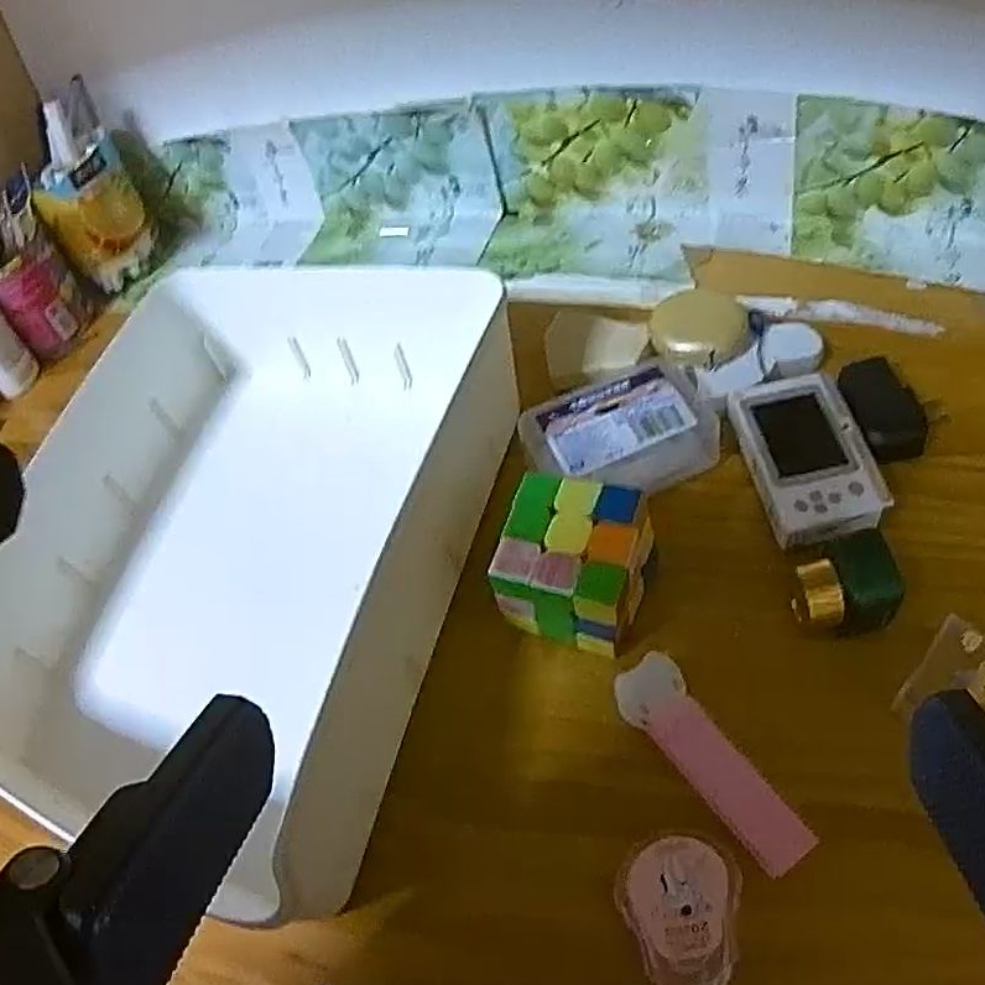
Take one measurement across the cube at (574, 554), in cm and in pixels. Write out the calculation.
True size ~ 7.1 cm
Endpoints: (548, 638), (598, 482)
Apparent size = sqrt((598 - 548)**2 + (638 - 482)**2) = 164 px
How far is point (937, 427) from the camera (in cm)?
38.8
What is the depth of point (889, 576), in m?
0.303
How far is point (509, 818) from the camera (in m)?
0.296
